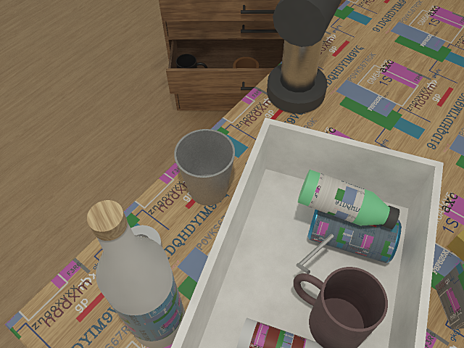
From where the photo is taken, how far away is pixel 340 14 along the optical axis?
0.999 m

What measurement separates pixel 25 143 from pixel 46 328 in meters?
1.354

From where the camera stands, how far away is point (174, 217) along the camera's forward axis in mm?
709

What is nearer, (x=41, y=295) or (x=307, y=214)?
(x=41, y=295)

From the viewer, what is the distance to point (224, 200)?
725 millimetres

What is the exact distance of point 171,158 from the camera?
1.735 meters

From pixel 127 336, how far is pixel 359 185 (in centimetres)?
41.5

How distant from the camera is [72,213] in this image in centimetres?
160.0

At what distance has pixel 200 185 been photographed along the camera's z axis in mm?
652

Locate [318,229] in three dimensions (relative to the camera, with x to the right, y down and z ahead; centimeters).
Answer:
(12.4, 7.9, 63.2)

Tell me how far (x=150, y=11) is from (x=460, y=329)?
2094mm

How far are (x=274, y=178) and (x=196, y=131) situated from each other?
161 millimetres

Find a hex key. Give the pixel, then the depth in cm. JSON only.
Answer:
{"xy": [312, 253], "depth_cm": 58.0}

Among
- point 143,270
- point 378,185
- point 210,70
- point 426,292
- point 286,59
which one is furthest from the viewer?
point 210,70

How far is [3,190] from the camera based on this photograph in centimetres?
166.0

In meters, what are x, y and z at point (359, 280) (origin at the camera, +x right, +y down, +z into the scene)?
(0.160, 0.134, 0.555)

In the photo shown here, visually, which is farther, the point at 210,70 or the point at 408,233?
the point at 210,70

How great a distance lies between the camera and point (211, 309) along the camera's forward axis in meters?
0.610

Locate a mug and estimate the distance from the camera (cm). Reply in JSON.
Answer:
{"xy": [346, 304], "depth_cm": 61.9}
